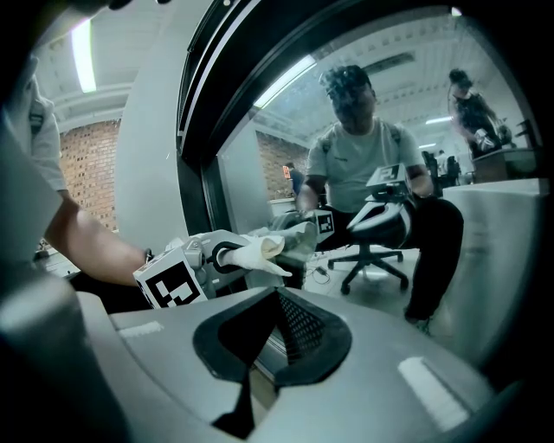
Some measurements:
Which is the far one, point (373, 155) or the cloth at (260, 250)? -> point (373, 155)
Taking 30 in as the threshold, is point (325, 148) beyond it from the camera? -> no
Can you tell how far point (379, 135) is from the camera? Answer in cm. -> 38.0 cm
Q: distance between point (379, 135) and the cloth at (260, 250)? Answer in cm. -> 59.5 cm
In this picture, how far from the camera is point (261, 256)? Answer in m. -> 0.173 m
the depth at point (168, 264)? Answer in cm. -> 11.6 cm
